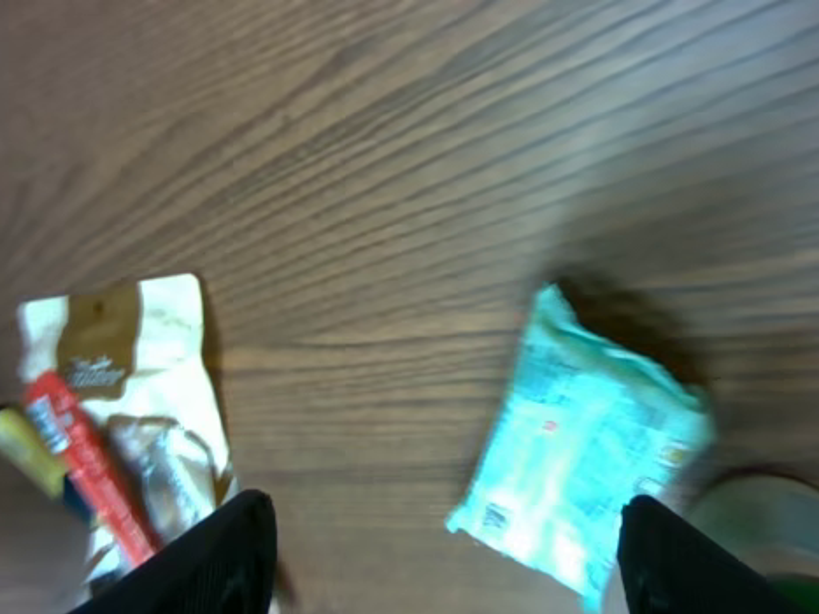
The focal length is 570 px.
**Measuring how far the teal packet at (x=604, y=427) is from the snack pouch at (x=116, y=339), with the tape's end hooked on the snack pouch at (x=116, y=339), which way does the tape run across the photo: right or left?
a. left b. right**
b

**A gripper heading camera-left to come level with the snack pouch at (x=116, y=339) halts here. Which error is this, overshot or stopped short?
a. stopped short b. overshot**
a

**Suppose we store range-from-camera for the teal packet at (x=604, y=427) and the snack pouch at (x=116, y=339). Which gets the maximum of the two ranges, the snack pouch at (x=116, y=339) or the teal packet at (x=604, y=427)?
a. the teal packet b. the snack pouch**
b

